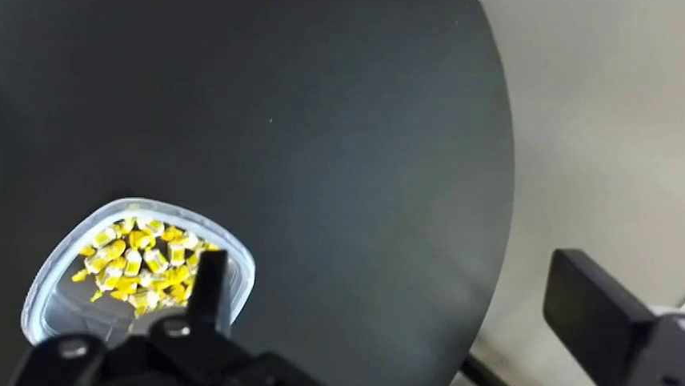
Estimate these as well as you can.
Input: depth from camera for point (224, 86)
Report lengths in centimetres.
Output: About 49.1cm from the camera.
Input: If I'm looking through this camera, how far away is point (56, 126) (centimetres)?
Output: Close to 44.2cm.
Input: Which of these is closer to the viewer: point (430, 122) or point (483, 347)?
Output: Looks like point (430, 122).
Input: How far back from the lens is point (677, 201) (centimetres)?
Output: Point (677, 201) sits about 86.9cm away.
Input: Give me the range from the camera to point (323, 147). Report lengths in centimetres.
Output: It's about 56.3cm away.
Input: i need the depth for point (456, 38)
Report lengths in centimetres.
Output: Roughly 57.6cm.
